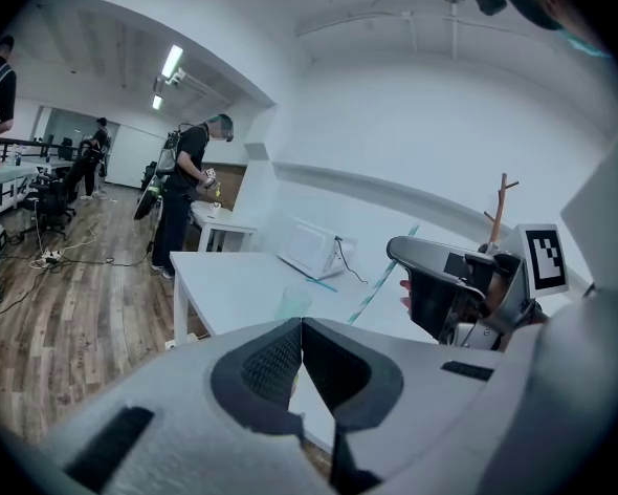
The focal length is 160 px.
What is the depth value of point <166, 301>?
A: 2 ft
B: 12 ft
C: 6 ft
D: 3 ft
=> D
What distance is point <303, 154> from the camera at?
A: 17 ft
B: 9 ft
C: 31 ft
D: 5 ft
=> D
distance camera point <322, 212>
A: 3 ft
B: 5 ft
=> B
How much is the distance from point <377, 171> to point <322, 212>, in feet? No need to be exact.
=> 2 ft
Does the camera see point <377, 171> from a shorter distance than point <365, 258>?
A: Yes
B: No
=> A
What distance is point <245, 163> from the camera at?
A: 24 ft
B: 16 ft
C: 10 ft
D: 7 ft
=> D
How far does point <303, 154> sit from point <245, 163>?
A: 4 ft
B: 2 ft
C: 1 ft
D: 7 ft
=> A
